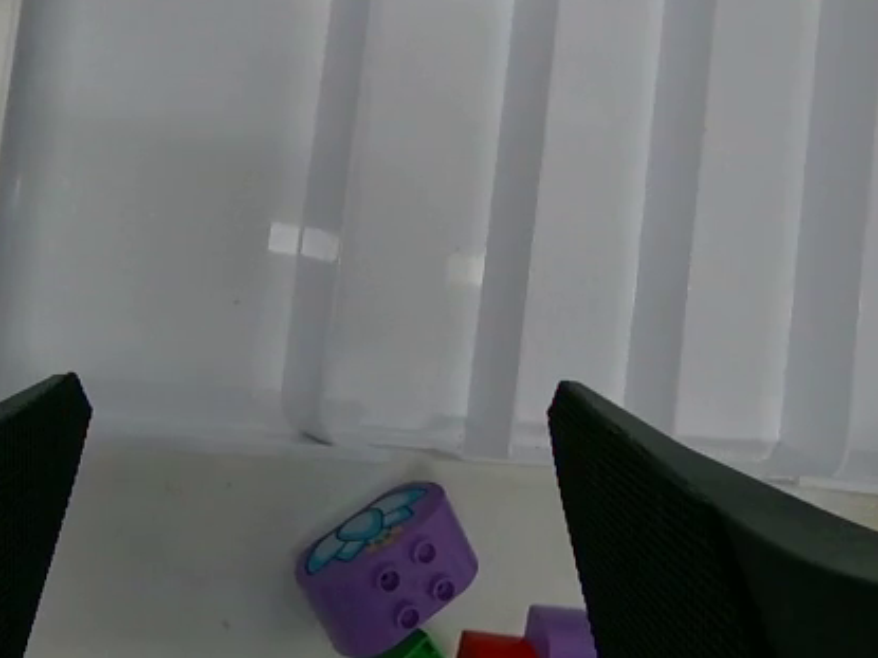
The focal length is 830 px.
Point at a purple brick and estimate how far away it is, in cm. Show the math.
Position in the image: (398, 559)
Endpoints: (320, 617), (458, 523)
Apparent span = √((458 - 320)² + (617 - 523)²) = 167 px
Real span ≈ 5.8 cm
Depth = focal length · real span / apparent span = 830 · 5.8 / 167 = 28.8 cm
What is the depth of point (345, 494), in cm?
31.5
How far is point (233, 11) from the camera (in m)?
0.294
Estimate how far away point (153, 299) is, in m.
0.284
